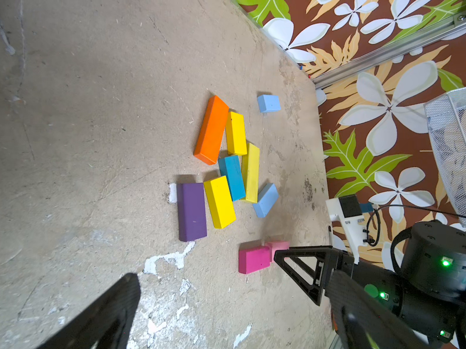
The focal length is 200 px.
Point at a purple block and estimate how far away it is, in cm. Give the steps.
Pixel: (189, 191)
Endpoints: (178, 212), (205, 211)
Size in the image = sqrt((205 - 178)^2 + (212 - 211)^2) = 27 px
Real size: about 3.1 cm
Distance from the camera = focal length * real size / size in the image = 200 * 3.1 / 27 = 23.0 cm
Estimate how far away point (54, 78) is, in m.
0.16
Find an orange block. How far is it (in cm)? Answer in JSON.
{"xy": [207, 150], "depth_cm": 25.3}
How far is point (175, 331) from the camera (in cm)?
20.7
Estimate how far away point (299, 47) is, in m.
0.56
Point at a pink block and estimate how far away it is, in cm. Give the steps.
Pixel: (253, 257)
Endpoints: (251, 248), (256, 270)
Size in the image = sqrt((256 - 251)^2 + (270 - 248)^2) = 23 px
Real size: about 3.3 cm
Distance from the camera = focal length * real size / size in the image = 200 * 3.3 / 23 = 28.7 cm
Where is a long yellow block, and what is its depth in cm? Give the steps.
Pixel: (250, 160)
Endpoints: (248, 202), (251, 143)
Size in the image = sqrt((251 - 248)^2 + (202 - 143)^2) = 59 px
Real size: about 9.1 cm
Distance from the camera = focal length * real size / size in the image = 200 * 9.1 / 59 = 30.8 cm
